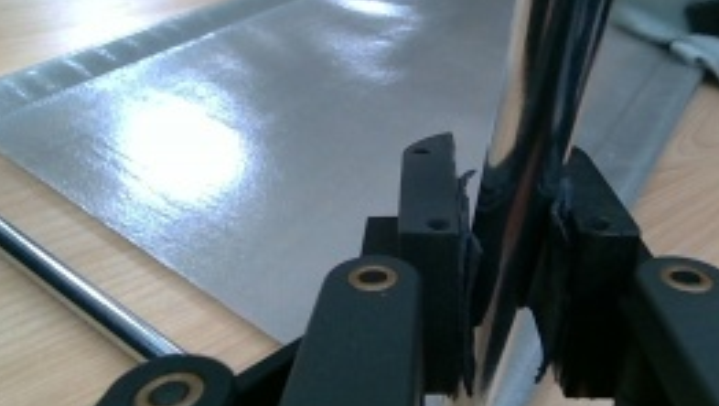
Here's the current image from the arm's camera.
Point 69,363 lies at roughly 187 mm from the camera.
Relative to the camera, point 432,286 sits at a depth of 80 mm.
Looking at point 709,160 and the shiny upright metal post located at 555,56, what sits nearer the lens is the shiny upright metal post located at 555,56.
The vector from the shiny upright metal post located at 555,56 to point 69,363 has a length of 171 mm.
